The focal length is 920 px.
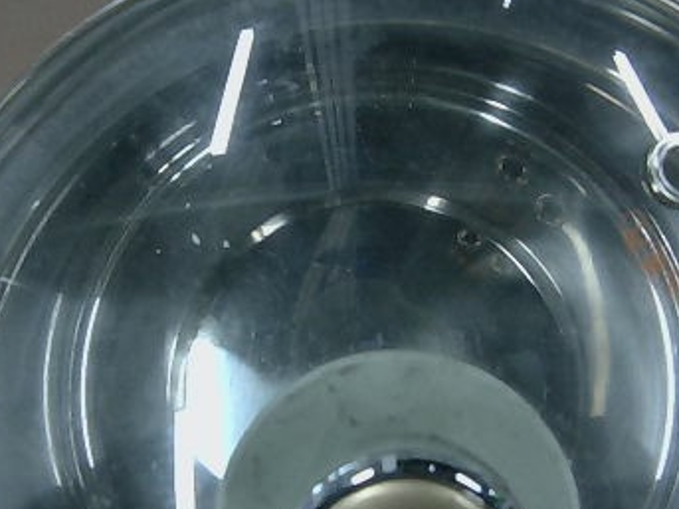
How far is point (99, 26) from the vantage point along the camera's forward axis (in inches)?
7.71

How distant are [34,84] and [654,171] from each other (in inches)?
5.48

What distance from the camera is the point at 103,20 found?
196mm

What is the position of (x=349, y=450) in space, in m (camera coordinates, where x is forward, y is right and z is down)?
(0.157, 0.002, 0.033)

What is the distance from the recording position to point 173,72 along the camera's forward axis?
204 millimetres

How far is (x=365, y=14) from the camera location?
20.6 centimetres

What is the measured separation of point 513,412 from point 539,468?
1.1 cm

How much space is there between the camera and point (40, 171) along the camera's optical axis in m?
0.203

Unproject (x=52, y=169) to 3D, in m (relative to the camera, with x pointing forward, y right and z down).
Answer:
(0.204, -0.064, -0.019)

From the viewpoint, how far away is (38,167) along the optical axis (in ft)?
0.665

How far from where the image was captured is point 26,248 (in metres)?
0.207

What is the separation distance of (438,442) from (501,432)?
14 millimetres

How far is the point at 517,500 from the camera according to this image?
155 mm

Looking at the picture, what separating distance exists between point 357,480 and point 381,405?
0.020 metres

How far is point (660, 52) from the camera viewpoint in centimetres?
20.1

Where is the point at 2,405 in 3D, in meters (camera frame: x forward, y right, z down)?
(0.211, -0.078, 0.035)
